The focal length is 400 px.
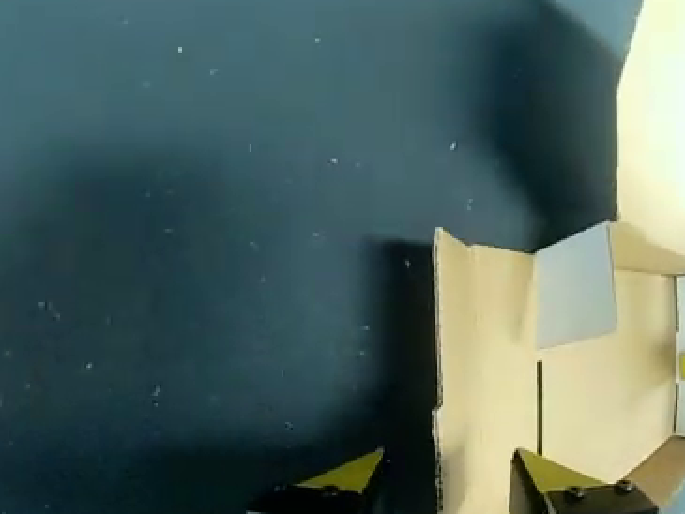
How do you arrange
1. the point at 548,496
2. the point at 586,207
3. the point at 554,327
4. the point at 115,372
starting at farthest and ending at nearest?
the point at 586,207 → the point at 554,327 → the point at 115,372 → the point at 548,496

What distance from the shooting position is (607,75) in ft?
0.724

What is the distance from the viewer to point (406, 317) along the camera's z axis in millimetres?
126

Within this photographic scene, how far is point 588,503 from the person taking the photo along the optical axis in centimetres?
5.9

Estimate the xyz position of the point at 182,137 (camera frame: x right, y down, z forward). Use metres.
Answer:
(-0.048, -0.035, 0.105)

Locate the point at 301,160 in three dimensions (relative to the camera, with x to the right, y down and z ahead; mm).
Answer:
(-14, -29, 119)

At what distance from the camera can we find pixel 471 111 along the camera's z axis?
15.2cm

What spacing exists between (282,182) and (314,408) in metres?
0.066

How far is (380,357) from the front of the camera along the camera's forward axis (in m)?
0.120

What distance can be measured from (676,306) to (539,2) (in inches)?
10.04

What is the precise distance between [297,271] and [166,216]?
0.136 feet

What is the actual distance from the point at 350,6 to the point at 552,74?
4.93 inches

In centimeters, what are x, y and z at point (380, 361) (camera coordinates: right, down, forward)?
(1.1, 3.2, 12.0)

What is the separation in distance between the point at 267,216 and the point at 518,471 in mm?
104

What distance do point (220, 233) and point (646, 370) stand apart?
0.857ft

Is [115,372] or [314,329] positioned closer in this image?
[115,372]

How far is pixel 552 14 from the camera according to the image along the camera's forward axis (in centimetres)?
19.9

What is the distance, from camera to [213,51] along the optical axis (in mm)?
110

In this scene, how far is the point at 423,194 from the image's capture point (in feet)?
0.445

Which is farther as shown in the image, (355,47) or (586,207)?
(586,207)

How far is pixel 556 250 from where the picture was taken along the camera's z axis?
145 mm

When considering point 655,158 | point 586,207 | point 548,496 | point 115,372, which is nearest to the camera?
point 548,496

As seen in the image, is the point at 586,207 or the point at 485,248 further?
the point at 586,207
